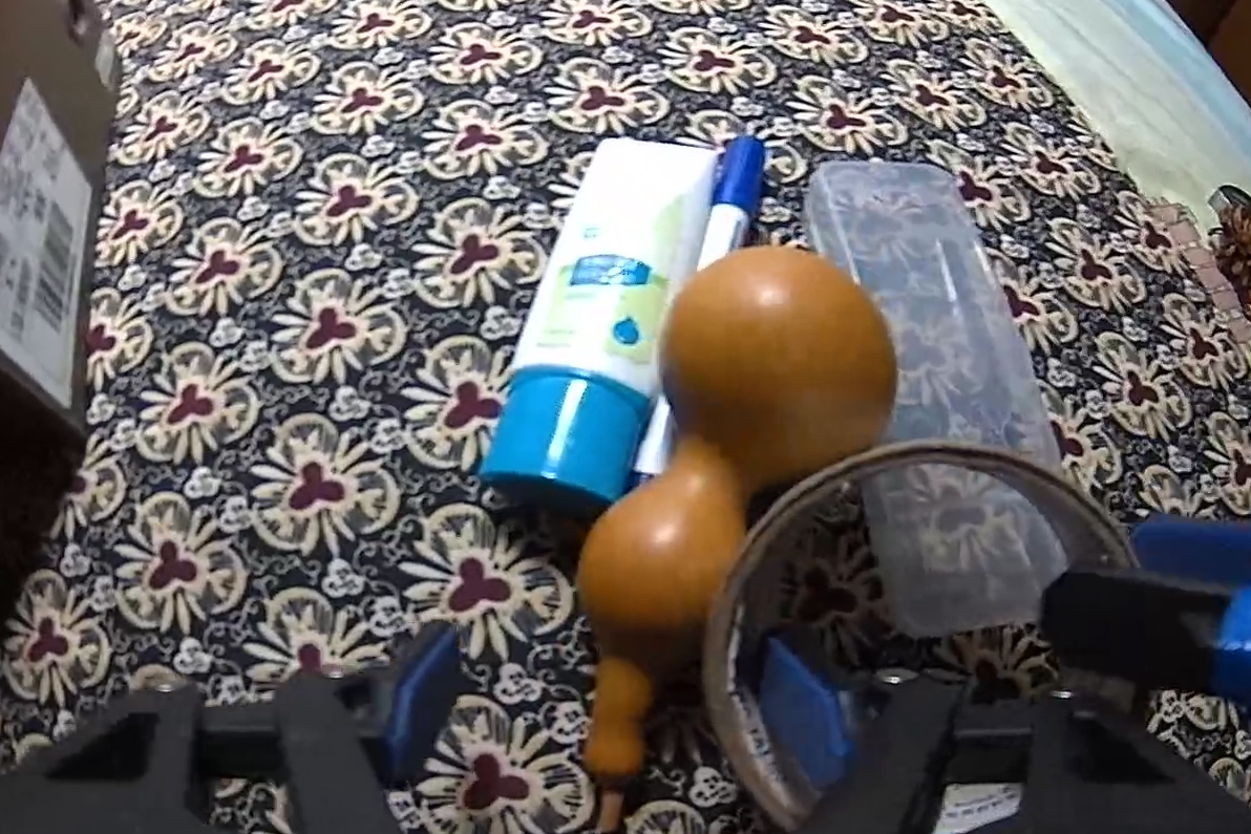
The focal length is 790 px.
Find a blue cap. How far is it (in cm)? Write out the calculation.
Position in the image: (565, 439)
Edges: (500, 420), (633, 459)
Size in the image = √((633 − 500)² + (459 − 420)²) = 139 px
Real size ≈ 3.5 cm
Distance from the camera = focal length × real size ÷ size in the image = 790 × 3.5 ÷ 139 = 19.9 cm
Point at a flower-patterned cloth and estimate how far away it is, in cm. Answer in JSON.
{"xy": [378, 60], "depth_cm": 27.2}
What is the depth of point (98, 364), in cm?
22.1
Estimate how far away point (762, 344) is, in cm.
16.8
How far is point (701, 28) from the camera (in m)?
0.282
